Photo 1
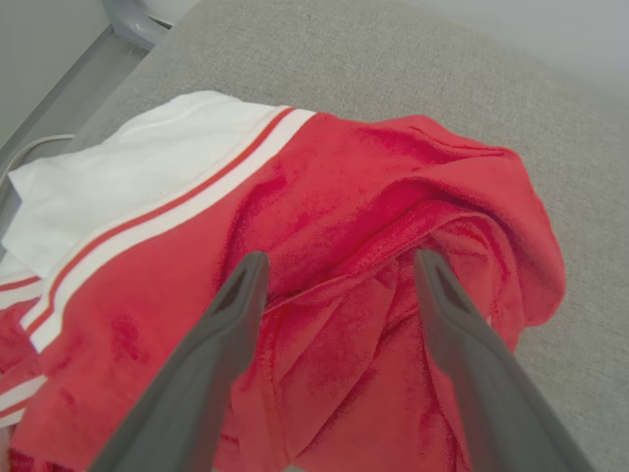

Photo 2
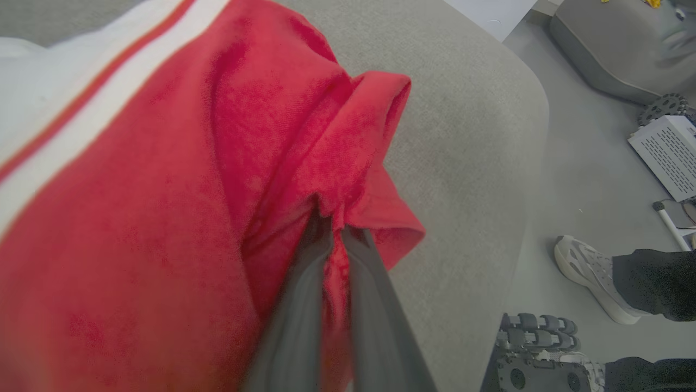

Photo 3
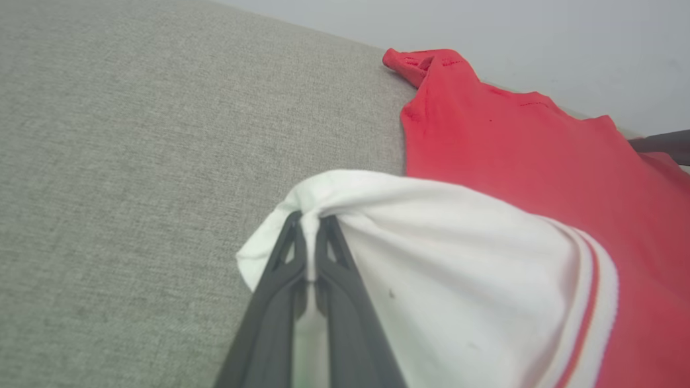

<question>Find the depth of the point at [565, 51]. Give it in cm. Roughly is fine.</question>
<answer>52cm.</answer>
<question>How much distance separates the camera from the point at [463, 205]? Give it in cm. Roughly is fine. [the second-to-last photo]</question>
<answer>19cm.</answer>
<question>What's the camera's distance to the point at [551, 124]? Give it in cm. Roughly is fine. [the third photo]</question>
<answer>31cm.</answer>
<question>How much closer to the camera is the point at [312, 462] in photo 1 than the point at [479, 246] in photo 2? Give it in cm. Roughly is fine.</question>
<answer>3cm.</answer>
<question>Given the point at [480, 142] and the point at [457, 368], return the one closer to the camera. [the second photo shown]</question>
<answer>The point at [457, 368].</answer>
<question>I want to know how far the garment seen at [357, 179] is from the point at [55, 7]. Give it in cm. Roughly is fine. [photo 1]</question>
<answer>61cm.</answer>
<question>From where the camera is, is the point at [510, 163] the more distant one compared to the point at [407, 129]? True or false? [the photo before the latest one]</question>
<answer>True.</answer>
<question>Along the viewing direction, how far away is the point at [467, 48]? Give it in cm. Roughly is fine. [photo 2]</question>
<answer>30cm.</answer>
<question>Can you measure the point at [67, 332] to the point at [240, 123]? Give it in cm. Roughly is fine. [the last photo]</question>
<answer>13cm.</answer>
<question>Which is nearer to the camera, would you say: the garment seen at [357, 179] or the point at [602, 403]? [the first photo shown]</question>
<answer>The garment seen at [357, 179].</answer>
